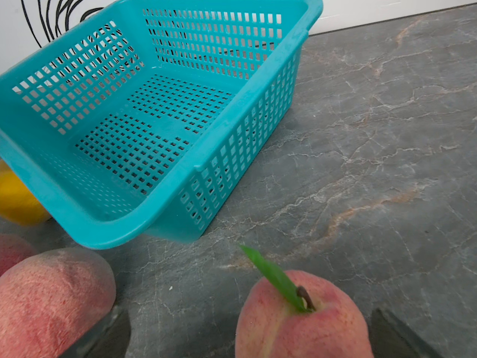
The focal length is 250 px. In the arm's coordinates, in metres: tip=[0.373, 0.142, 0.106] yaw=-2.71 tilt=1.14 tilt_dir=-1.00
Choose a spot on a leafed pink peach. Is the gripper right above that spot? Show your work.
Leafed pink peach: pixel (303, 330)
Spot straight below the gripper: (274, 308)
Offset right in the picture ≈ 0.015 m
Offset up in the picture ≈ -0.009 m
Picture right, in the arm's axes = (cos(yaw), sin(yaw)) = (cos(-2.71), sin(-2.71)) = (-0.908, -0.418)
Picture up, in the arm's axes = (-sin(yaw), cos(yaw)) = (0.418, -0.908)
Move = offset right · picture right + offset up · picture up = 0.015 · (-0.908, -0.418) + (-0.009) · (0.418, -0.908) = (-0.017, 0.002) m
Target = tip + move = (0.373, 0.142) + (-0.017, 0.002) = (0.356, 0.144) m
Length of the move = √((-0.017)² + 0.002²) = 0.017 m
Lined up (within 0.02 m)? 0.017 < 0.02, so yes
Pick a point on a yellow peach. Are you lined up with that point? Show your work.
Yellow peach: pixel (11, 197)
Spot straight below the gripper: (274, 308)
Offset right in the picture ≈ -0.265 m
Offset up in the picture ≈ 0.098 m
Picture right, in the arm's axes = (cos(yaw), sin(yaw)) = (cos(-2.71), sin(-2.71)) = (-0.908, -0.418)
Picture up, in the arm's axes = (-sin(yaw), cos(yaw)) = (0.418, -0.908)
Move = offset right · picture right + offset up · picture up = -0.265 · (-0.908, -0.418) + 0.098 · (0.418, -0.908) = (0.282, 0.022) m
Target = tip + move = (0.373, 0.142) + (0.282, 0.022) = (0.655, 0.164) m
Length of the move = √(0.282² + 0.022²) = 0.283 m
Lined up (within 0.02 m)? 0.283 ≥ 0.02, so no
